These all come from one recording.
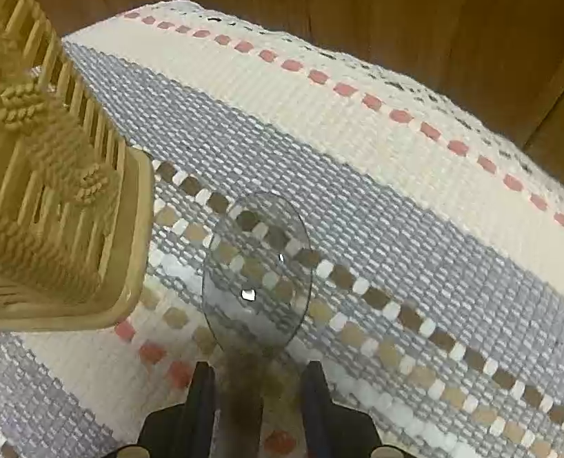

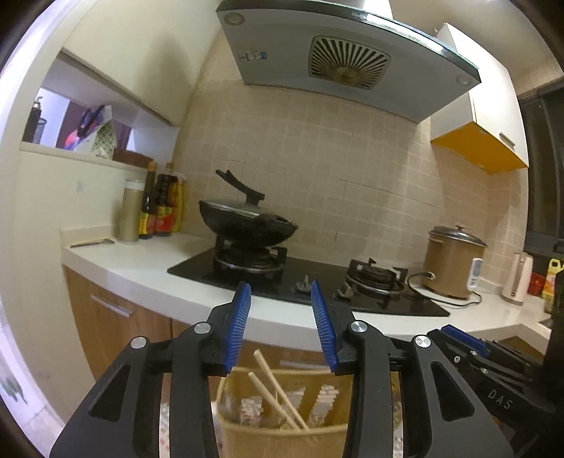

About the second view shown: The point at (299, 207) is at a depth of 92.4 centimeters.
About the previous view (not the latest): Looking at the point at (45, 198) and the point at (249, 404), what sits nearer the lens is the point at (45, 198).
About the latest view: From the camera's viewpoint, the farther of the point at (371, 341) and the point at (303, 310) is the point at (303, 310).
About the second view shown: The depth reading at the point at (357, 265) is 67.1 centimeters.
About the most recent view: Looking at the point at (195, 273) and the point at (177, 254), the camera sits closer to the point at (195, 273).
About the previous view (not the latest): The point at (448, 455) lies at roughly 11.4 centimeters from the camera.
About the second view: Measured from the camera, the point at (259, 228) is 52.6 centimeters away.
